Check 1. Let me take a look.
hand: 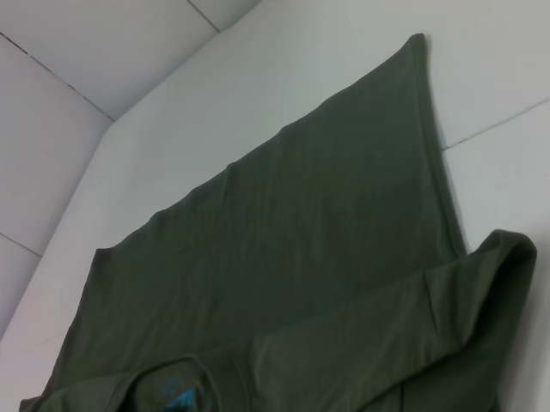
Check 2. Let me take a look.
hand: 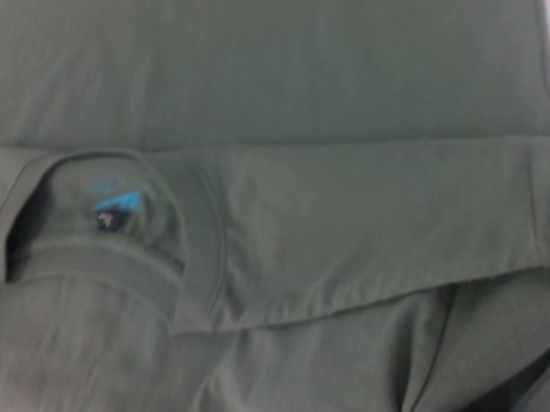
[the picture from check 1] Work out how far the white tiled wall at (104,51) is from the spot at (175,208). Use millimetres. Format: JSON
{"value_mm": 571}
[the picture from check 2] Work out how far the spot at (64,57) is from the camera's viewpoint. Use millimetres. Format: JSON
{"value_mm": 403}
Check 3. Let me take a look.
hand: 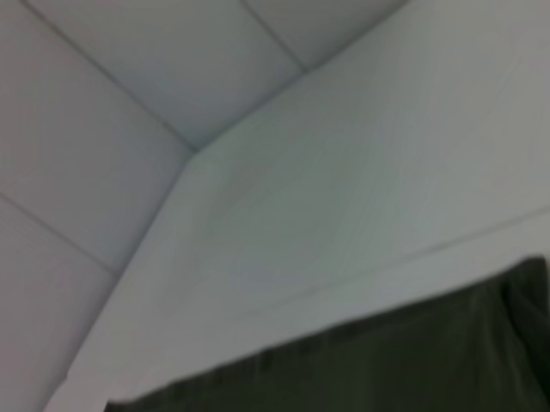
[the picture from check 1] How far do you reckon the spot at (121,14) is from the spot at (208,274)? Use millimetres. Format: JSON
{"value_mm": 690}
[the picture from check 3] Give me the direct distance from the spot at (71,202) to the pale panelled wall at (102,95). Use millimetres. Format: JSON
{"value_mm": 267}
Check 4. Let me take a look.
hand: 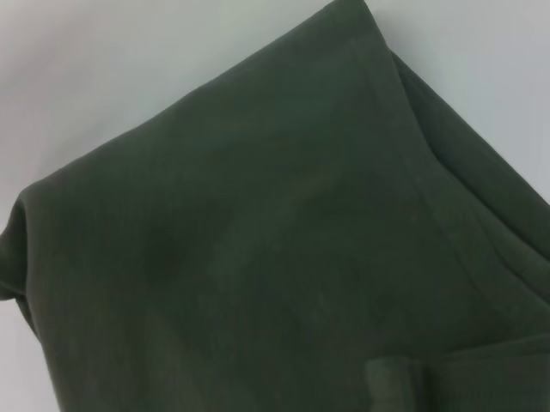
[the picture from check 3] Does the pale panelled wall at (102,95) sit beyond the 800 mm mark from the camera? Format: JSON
{"value": true}
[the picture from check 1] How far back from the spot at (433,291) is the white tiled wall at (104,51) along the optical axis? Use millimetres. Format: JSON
{"value_mm": 792}
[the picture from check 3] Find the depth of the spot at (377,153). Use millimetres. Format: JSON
{"value_mm": 574}
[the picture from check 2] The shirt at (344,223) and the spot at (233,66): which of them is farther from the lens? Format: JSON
{"value": "spot at (233,66)"}
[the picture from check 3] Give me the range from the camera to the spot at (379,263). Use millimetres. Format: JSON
{"value_mm": 440}
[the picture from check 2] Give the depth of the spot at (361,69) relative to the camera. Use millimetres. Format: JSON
{"value_mm": 280}
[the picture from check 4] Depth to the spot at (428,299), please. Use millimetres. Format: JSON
{"value_mm": 242}
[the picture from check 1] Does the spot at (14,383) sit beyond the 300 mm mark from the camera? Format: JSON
{"value": true}
